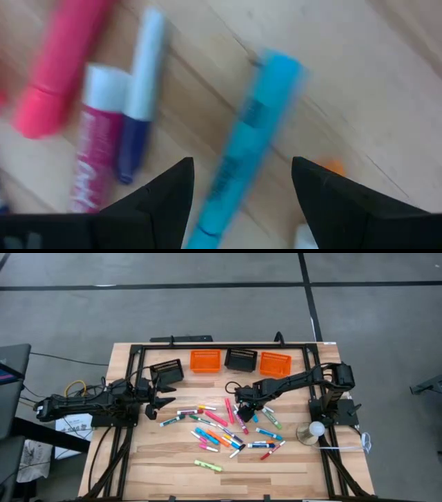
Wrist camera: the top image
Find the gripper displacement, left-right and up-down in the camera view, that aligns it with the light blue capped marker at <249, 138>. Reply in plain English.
Go 0.2 cm to the right and 1.4 cm up.

